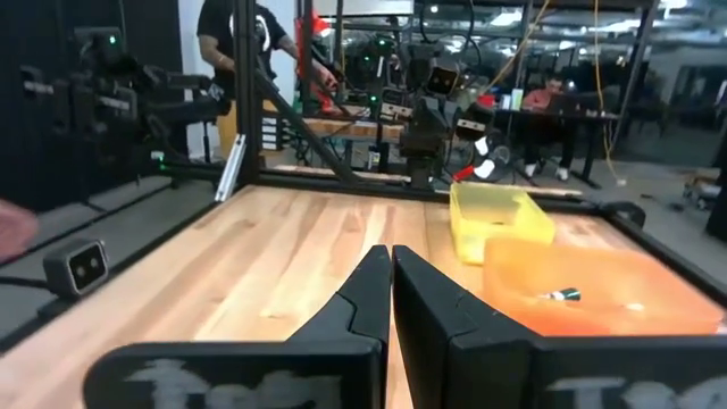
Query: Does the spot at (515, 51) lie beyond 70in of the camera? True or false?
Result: true
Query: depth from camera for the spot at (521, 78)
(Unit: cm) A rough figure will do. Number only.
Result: 417
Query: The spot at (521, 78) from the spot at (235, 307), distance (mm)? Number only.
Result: 4525
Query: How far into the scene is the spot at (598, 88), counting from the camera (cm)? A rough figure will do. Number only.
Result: 405
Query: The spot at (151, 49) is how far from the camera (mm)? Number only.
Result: 3206
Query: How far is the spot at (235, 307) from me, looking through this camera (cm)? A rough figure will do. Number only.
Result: 39
